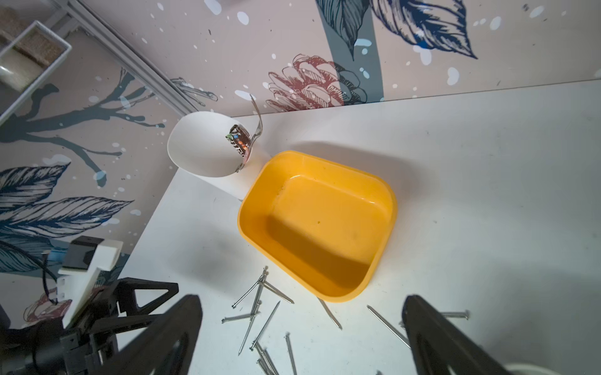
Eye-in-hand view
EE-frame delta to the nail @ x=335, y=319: right 0.046 m; down 0.196 m; forward 0.121 m
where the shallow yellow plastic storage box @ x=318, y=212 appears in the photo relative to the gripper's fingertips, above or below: above
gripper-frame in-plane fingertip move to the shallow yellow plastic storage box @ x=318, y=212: right 0.028 m; down 0.118 m
